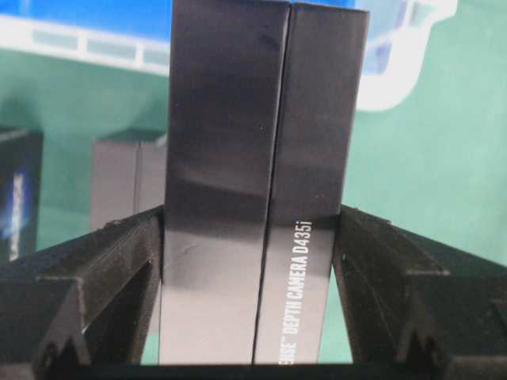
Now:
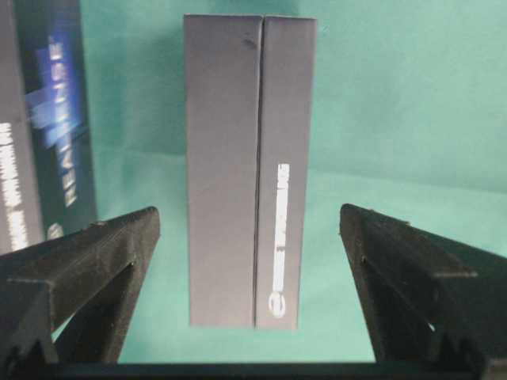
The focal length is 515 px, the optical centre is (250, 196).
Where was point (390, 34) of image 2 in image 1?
[383, 181]
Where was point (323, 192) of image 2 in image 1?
[332, 280]
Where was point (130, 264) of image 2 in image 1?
on the gripper
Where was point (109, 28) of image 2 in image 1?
hidden
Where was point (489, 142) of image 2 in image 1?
hidden
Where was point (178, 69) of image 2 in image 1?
hidden
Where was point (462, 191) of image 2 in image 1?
hidden
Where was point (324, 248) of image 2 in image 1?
[330, 318]
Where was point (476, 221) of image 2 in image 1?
hidden
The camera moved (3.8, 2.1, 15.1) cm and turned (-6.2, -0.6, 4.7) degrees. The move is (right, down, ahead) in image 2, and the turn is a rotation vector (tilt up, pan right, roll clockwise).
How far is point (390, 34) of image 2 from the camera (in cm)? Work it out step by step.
In image 1: (383, 181)
Lens distortion: small
Corrected for the turn = (383, 181) rotated by (6.2, 0.6, -4.7) degrees = (386, 113)
Shift in y = 113 - 34 = 79 px
Pixels from centre = 113 - 196 = -83 px
Depth = (focal length * move down - pixels from centre * move ahead) / shift = (515 * 2.1 - (-83) * 15.1) / 79 = (1081.5 - (-1253.3)) / 79 = 2334.8 / 79 = 29.6 cm
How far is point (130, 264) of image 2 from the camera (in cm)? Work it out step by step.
In image 1: it moves with the camera, so can't triangulate
Estimated depth: about 13.8 cm
